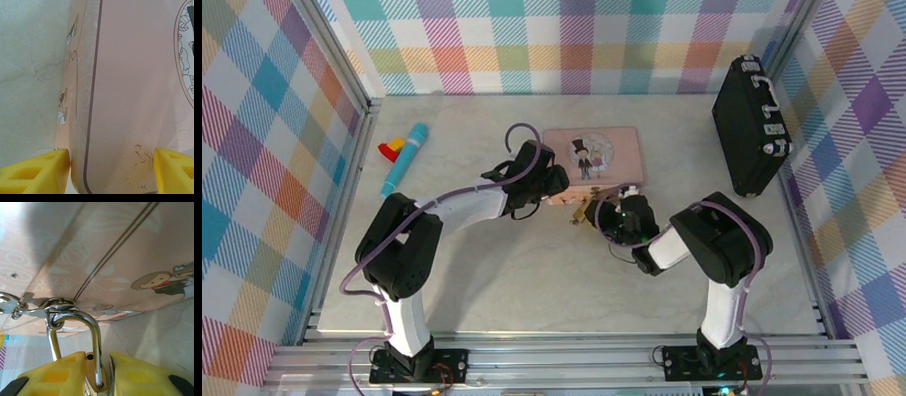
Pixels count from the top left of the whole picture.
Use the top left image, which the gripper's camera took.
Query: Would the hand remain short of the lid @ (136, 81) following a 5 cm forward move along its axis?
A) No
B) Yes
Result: A) No
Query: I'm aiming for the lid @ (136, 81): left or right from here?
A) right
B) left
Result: A) right
